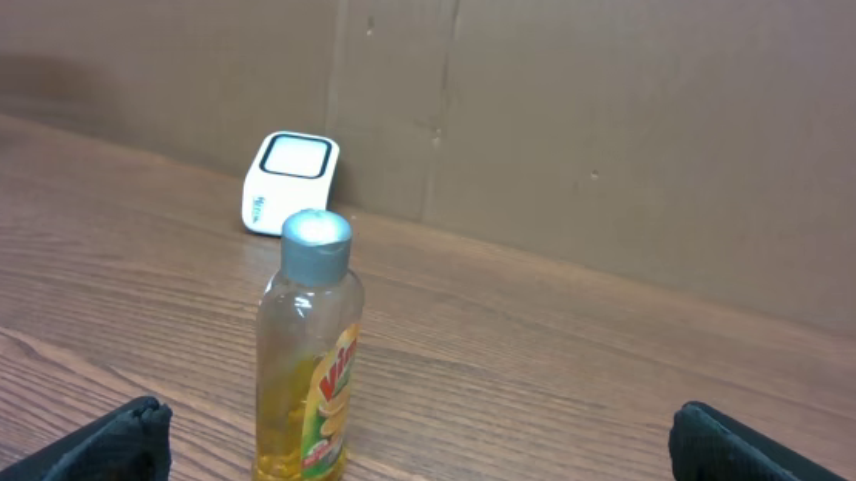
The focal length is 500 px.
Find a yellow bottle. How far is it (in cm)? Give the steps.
Location: (310, 306)
Endpoints: (258, 357), (351, 367)
Size in pixels = √((351 - 258)² + (367 - 357)²) = 94 px
Actual size ≈ 4.4 cm
Depth = focal length · actual size / size in pixels = 500 · 4.4 / 94 = 23.4 cm
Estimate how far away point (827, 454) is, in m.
0.385
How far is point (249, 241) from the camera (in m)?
0.540
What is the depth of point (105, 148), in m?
0.719
